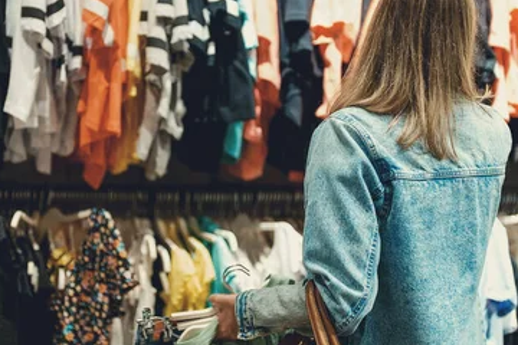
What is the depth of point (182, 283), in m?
3.47
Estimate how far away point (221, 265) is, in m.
3.53
